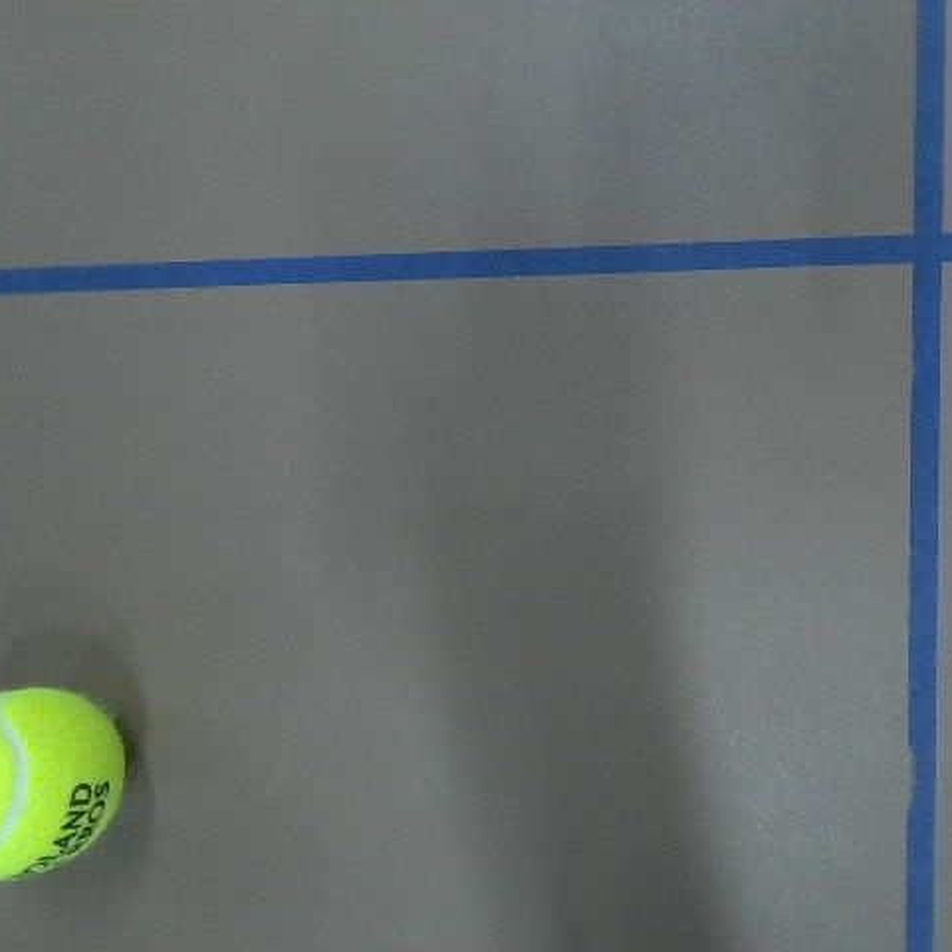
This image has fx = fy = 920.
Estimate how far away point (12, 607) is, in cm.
37.4
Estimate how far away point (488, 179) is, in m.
0.340
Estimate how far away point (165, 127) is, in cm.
35.3
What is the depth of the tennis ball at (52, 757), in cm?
33.1
